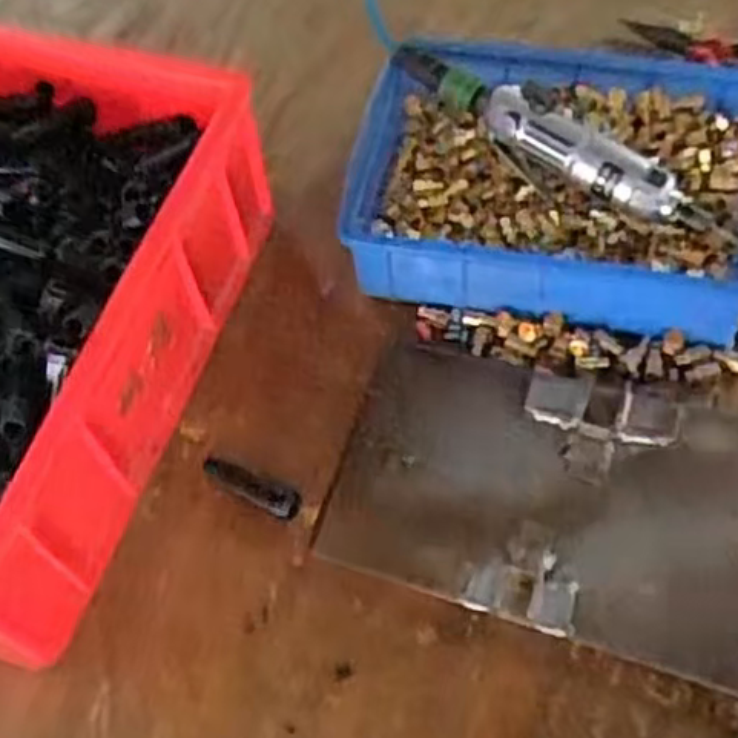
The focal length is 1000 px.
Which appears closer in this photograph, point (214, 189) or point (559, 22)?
point (214, 189)

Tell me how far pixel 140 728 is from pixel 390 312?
33.6 cm

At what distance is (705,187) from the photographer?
0.711m

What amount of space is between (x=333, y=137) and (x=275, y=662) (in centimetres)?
47.4

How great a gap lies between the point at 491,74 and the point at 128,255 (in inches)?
12.64

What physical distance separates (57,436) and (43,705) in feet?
0.575

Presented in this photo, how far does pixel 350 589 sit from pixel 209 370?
192 mm

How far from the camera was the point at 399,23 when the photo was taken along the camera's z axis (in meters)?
1.010

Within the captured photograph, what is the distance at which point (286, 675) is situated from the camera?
2.091ft

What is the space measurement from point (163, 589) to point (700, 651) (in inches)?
13.46

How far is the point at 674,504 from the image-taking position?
0.650 m

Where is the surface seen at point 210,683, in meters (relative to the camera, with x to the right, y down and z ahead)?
(-0.100, 0.200, 0.638)

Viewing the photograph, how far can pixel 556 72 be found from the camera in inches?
30.03

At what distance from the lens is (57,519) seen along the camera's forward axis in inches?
24.93

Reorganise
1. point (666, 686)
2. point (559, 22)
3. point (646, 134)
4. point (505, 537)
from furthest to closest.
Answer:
point (559, 22) → point (646, 134) → point (505, 537) → point (666, 686)

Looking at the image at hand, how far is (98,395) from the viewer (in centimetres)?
62.9

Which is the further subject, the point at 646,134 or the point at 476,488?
the point at 646,134

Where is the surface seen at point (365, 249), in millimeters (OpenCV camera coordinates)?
(-2, -84, 697)

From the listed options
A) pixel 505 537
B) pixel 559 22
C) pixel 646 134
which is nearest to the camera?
pixel 505 537

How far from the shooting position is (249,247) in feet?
2.454

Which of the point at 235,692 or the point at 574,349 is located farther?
the point at 574,349

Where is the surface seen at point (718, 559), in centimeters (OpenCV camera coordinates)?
(21.8, 11.8, 62.8)

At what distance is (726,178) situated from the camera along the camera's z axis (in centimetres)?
70.8
